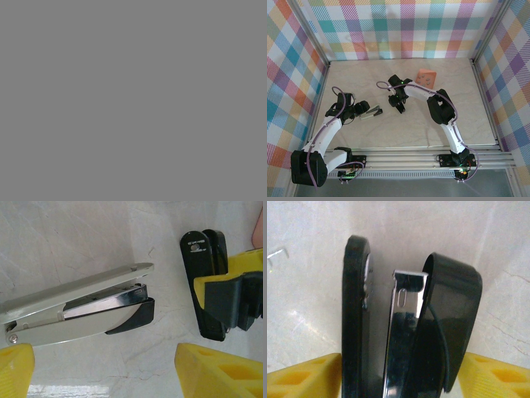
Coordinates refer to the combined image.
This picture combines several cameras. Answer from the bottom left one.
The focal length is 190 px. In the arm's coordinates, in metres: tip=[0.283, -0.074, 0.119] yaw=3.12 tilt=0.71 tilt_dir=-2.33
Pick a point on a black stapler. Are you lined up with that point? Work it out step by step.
Black stapler: pixel (207, 284)
Where the gripper would land if lowered straight down: (57, 327)
Error right in the image ≈ 0.160 m
Error up in the image ≈ 0.035 m
Image right, in the arm's axes = (cos(yaw), sin(yaw)) = (cos(3.12), sin(3.12)) = (-1.000, 0.022)
Image up, in the arm's axes = (-sin(yaw), cos(yaw)) = (-0.022, -1.000)
Move = error right × image right + error up × image up = 0.160 × (-1.000, 0.022) + 0.035 × (-0.022, -1.000) = (-0.161, -0.031) m
Goal = tip + move = (0.283, -0.074) + (-0.161, -0.031) = (0.122, -0.105) m
Distance to move = √((-0.161)² + (-0.031)²) = 0.164 m
Lined up (within 0.02 m)? 0.164 ≥ 0.02, so no
